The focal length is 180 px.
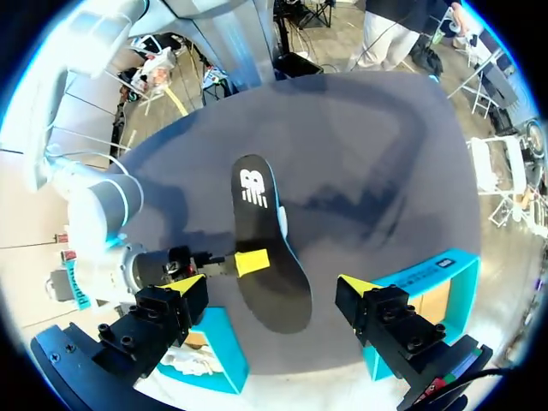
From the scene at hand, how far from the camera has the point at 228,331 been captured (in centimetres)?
45.1

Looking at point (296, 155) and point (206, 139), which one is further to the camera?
point (206, 139)

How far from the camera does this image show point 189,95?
1.371 meters

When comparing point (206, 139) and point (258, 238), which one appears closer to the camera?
point (258, 238)

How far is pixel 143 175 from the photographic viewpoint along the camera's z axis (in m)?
0.543

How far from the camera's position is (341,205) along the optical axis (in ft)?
1.432

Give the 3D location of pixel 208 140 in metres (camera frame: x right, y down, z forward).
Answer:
(-0.194, -0.210, 0.498)

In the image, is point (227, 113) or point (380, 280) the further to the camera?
point (227, 113)

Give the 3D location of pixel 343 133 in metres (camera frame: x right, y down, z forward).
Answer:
(0.194, -0.209, 0.435)

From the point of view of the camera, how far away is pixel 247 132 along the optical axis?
47.8 centimetres

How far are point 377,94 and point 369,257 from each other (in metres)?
0.494

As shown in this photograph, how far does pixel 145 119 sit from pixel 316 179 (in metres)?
2.109

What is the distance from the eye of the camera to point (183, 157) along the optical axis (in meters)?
0.512

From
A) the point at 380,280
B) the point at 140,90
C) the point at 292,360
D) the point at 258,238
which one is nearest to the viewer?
the point at 258,238

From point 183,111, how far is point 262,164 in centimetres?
165.6

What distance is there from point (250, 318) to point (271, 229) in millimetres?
402

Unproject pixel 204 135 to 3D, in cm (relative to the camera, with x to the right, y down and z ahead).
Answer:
(-21.1, -23.0, 50.1)

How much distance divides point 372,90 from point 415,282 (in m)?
0.566

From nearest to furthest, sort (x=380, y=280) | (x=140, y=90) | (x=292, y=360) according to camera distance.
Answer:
(x=380, y=280), (x=292, y=360), (x=140, y=90)

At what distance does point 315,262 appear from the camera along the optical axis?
44.5 cm

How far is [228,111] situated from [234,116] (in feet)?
0.105

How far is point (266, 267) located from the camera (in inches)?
8.39

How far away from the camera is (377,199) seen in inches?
16.53
